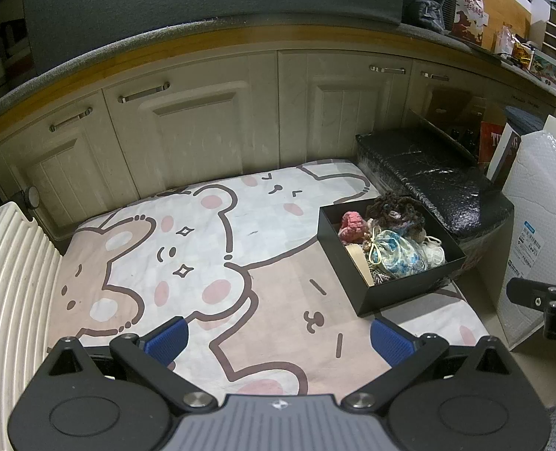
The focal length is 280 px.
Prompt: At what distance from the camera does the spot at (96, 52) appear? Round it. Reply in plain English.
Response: Looks like 32 centimeters.

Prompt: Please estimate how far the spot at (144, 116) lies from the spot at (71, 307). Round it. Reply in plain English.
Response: approx 38 centimeters

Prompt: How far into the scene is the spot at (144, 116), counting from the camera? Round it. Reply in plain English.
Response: Roughly 46 centimeters from the viewpoint.

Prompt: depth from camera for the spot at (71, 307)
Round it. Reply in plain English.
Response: Estimated at 38 centimeters.

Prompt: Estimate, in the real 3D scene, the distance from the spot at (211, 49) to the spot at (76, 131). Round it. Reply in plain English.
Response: Around 30 centimeters.

